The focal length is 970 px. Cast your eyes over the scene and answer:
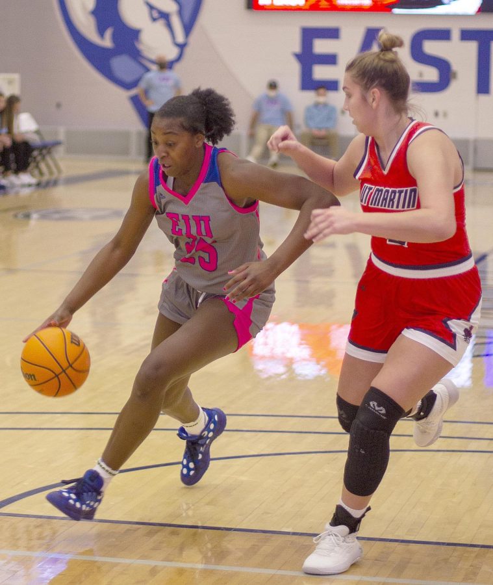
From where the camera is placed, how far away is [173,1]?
62.1 feet

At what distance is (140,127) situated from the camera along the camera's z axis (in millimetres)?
19828

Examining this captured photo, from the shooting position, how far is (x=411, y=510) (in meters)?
3.68

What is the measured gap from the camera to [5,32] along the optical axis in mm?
19969

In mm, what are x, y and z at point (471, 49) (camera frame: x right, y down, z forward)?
(4167, -4485, 17859)

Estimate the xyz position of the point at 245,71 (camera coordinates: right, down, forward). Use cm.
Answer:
(-1, -433, 1897)

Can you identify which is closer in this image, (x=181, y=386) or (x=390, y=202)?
(x=390, y=202)

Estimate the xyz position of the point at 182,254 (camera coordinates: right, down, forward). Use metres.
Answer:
(-0.24, -0.14, 3.65)

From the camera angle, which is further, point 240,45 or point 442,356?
point 240,45

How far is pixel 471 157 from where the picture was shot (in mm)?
18281

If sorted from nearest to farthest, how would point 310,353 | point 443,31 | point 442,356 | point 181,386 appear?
point 442,356
point 181,386
point 310,353
point 443,31

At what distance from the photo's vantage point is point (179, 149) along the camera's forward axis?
11.1 ft

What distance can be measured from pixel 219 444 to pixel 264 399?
75 centimetres

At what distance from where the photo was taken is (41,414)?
4.89m

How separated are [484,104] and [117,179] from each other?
23.0 feet

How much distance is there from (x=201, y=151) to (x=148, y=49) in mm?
16449

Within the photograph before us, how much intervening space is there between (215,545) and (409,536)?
69cm

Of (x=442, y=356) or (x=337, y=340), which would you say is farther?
(x=337, y=340)

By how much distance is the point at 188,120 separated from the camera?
3.42 meters

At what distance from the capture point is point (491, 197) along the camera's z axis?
1452 cm

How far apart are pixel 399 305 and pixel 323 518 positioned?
933mm

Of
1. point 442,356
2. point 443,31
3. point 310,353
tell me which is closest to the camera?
point 442,356

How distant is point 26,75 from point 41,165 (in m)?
2.98
